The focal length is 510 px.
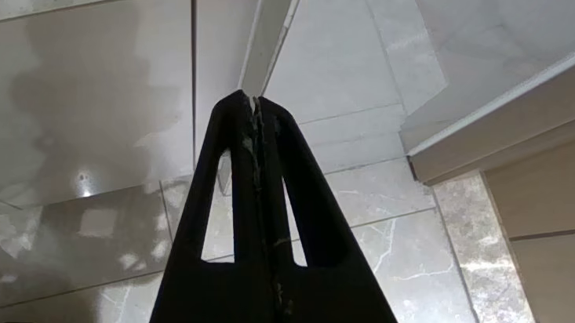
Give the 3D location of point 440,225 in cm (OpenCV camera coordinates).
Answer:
(32.3, 13.8, 116.8)

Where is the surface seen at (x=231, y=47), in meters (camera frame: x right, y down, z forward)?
(-0.056, -0.113, 0.495)

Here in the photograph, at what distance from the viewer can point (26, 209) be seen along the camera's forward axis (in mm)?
1020

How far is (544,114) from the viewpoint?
80.0cm

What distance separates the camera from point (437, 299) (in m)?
1.140

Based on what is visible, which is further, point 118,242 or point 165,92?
point 118,242

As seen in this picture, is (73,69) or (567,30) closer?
(73,69)

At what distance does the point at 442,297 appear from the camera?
1142 millimetres

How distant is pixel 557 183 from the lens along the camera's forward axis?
102.8 centimetres

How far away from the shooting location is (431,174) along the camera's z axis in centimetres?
113.5

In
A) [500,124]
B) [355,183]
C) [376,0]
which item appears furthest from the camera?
[355,183]

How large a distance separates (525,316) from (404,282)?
26.8 cm

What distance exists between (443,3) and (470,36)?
0.364 ft

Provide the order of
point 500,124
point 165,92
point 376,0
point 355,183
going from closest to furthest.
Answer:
point 376,0 < point 165,92 < point 500,124 < point 355,183

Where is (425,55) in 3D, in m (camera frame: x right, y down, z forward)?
(0.146, -0.116, 0.572)

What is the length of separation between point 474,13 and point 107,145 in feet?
1.667

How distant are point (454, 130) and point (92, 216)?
0.765 m

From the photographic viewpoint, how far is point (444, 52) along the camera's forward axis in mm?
583

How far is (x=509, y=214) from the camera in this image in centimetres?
117.5

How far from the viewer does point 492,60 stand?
655 mm

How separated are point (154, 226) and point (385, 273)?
1.650 feet

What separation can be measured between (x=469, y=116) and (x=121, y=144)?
0.608 meters

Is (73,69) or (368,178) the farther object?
(368,178)
